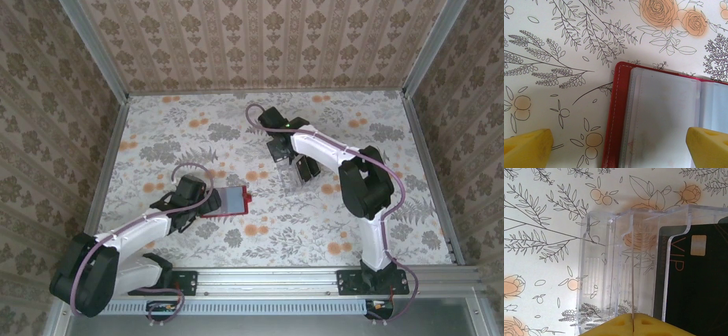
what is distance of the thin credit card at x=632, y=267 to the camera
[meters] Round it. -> 0.16 metres
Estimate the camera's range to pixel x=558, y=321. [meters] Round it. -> 0.15 metres
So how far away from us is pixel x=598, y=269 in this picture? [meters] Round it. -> 0.16 metres
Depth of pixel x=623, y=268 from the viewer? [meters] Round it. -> 0.16 metres
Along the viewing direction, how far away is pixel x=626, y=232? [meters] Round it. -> 0.16 metres
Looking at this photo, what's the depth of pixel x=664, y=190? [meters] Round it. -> 0.16 metres
